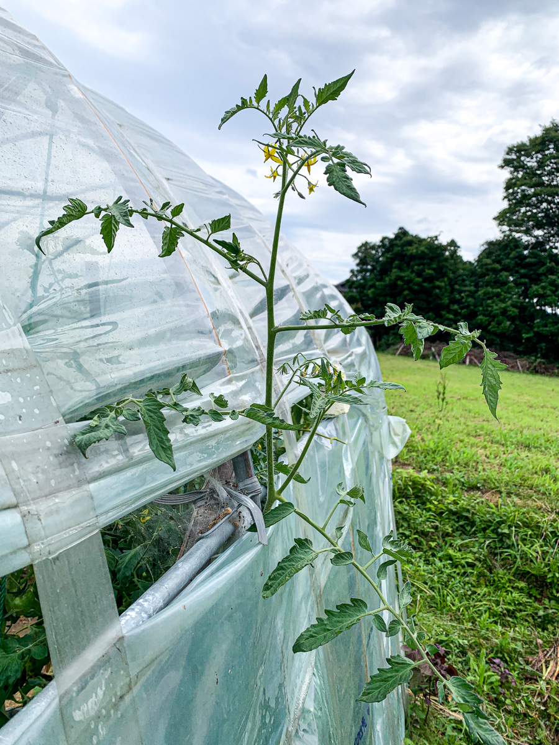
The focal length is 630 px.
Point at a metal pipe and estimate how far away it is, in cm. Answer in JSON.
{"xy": [175, 578], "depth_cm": 69.1}
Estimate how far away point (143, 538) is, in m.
0.849
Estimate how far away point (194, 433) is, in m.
0.709
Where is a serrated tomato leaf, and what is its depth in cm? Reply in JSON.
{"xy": [331, 625], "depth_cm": 67.3}
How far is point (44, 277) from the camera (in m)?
0.672
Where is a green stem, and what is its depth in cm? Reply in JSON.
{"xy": [272, 338], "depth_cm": 73.8}
